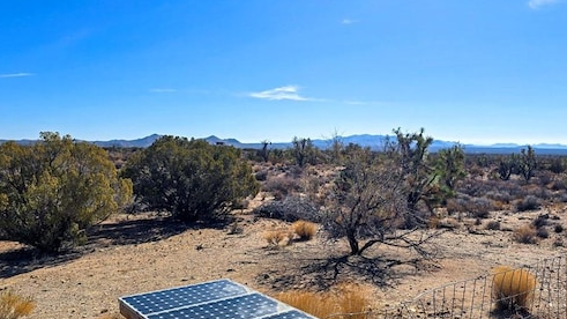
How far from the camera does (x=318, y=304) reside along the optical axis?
285 inches

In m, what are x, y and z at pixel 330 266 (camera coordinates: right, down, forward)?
(1.09, 2.46, 11.36)

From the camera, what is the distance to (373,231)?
12.2 m

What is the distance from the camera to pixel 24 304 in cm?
814

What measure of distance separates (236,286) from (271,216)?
491 inches

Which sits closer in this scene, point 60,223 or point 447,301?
point 447,301

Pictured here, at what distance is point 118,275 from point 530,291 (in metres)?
8.35

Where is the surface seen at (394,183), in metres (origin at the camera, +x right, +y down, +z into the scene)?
(2.85, 0.61, 12.56)

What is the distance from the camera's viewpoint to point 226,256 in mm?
12852

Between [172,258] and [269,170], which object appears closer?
[172,258]

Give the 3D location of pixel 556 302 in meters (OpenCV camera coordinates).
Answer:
(4.71, 2.46, 8.43)

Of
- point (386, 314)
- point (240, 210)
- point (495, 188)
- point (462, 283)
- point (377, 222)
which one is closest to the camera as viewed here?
point (386, 314)

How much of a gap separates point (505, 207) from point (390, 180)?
1279cm

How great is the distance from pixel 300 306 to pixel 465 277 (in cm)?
506

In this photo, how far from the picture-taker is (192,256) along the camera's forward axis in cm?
1301

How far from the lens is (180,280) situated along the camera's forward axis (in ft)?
34.8

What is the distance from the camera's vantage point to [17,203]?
13.3 m

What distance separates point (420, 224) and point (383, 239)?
224 cm

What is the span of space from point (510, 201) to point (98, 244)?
1922cm

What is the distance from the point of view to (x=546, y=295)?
883 cm

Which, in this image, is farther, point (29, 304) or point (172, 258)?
point (172, 258)

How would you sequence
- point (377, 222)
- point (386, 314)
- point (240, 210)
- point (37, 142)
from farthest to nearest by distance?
point (240, 210)
point (37, 142)
point (377, 222)
point (386, 314)

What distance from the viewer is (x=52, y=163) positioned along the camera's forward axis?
579 inches
